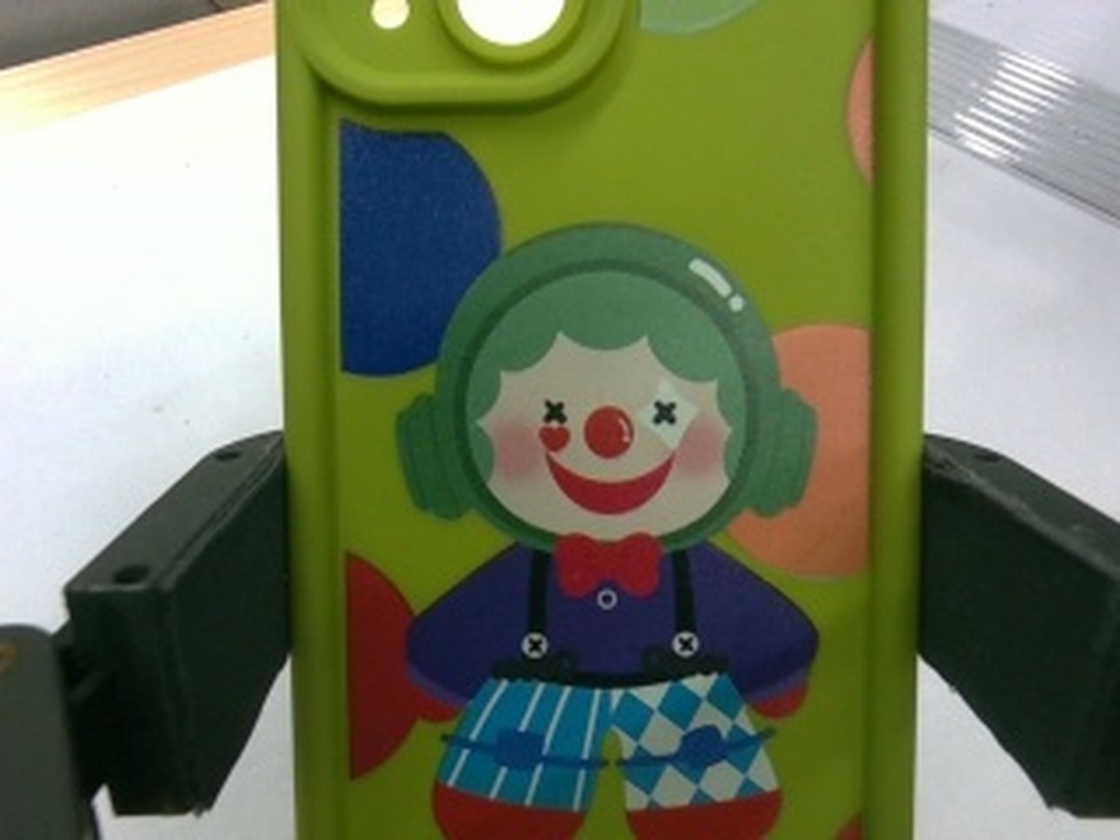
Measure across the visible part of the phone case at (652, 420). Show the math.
True span ~ 6.9 cm
Edge pixels: (288, 420), (918, 420)
Apparent span = 918 - 288 = 630 px
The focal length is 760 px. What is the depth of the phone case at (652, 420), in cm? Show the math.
Distance from the camera = focal length * true span / apparent span = 760 * 6.9 / 630 = 8.3 cm
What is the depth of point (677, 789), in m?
0.084
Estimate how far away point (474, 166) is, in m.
0.079
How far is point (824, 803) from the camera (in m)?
0.086
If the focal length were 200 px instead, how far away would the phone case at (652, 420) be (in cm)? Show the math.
Distance from the camera = focal length * true span / apparent span = 200 * 6.9 / 630 = 2.2 cm
